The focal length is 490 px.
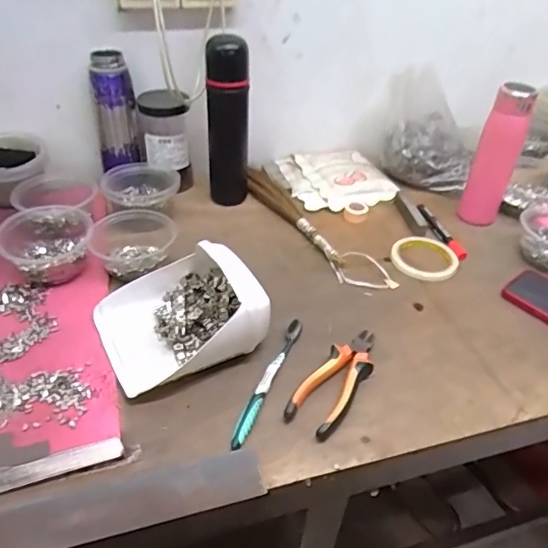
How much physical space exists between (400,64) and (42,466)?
86.4 centimetres

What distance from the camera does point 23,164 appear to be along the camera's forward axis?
27.75 inches

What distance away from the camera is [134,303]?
1.976 ft

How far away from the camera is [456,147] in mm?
867

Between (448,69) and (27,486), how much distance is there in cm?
95.4

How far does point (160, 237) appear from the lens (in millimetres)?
771

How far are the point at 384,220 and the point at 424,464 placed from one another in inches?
15.95

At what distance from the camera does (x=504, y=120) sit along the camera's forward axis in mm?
722

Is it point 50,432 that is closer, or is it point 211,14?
point 50,432

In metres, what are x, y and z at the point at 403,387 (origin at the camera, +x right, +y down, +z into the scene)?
(0.147, 0.129, 0.558)

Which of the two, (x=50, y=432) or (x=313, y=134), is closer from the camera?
(x=50, y=432)

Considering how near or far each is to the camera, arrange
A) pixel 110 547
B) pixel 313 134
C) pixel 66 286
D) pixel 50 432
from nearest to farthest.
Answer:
pixel 110 547 < pixel 50 432 < pixel 66 286 < pixel 313 134

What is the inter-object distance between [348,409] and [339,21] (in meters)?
0.653

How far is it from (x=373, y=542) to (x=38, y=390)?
0.876m

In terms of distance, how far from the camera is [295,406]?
511 mm

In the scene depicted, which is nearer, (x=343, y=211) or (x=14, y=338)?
(x=14, y=338)

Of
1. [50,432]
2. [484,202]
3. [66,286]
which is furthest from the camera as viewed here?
[484,202]

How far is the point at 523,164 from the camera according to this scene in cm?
91.6

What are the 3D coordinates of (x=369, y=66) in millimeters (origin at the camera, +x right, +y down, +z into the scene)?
(176, -382, 902)

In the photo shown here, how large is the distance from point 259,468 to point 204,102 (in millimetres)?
525

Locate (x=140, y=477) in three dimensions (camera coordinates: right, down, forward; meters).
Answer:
(-0.125, 0.190, 0.457)

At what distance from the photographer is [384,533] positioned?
108.6 cm

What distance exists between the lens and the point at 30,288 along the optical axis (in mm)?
619
